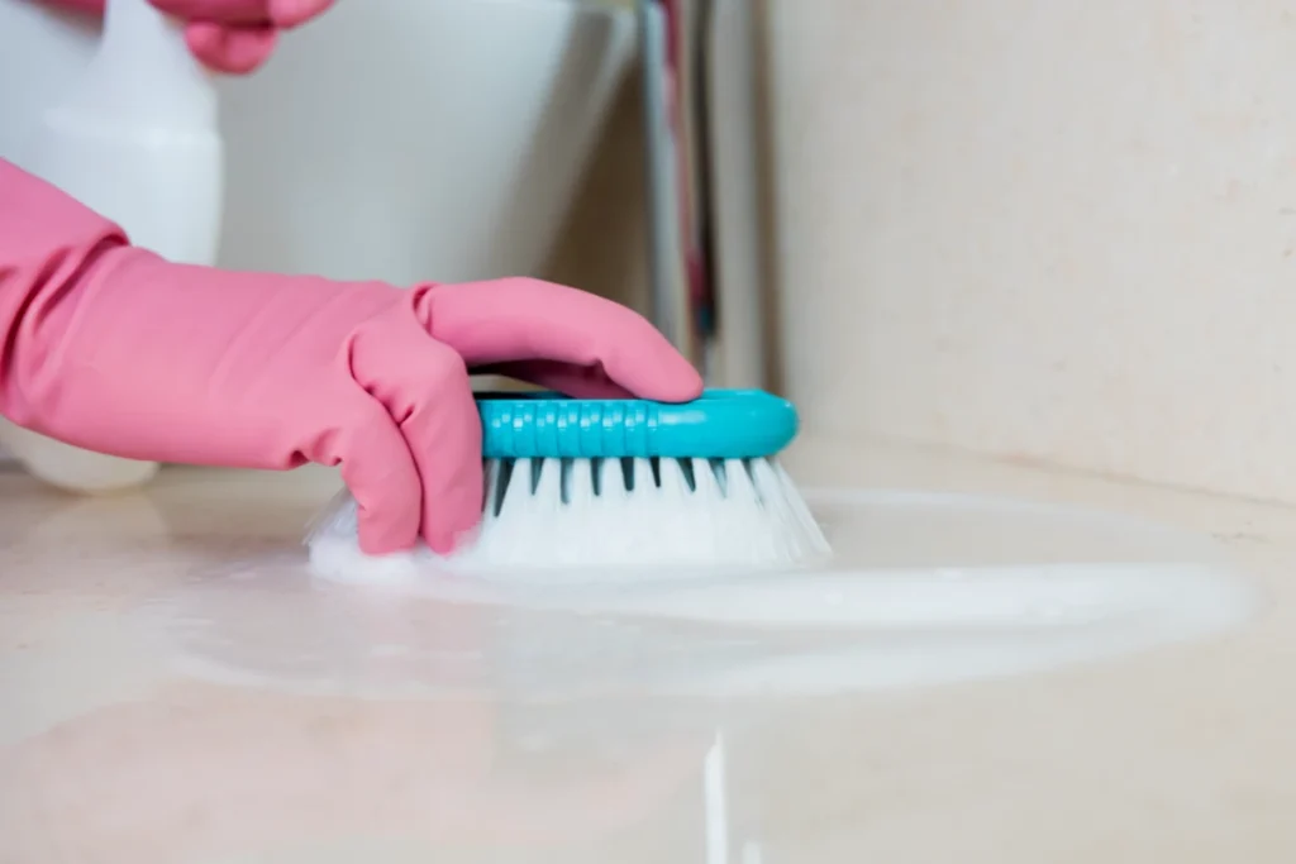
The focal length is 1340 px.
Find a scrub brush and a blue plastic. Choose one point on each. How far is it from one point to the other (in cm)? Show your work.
Scrub brush: at (614, 491), depth ≈ 38.3 cm
Blue plastic: at (635, 426), depth ≈ 38.3 cm
Difference in the image plane ≈ 1.9 cm
Depth difference = 38.3 - 38.3 = 0.0 cm
Straight-line distance = √(difference in the image plane² + depth difference²) = √(1.9² + 0.0²) = 1.9 cm
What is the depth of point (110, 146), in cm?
49.1
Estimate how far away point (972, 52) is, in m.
0.507
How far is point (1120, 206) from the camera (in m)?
0.433
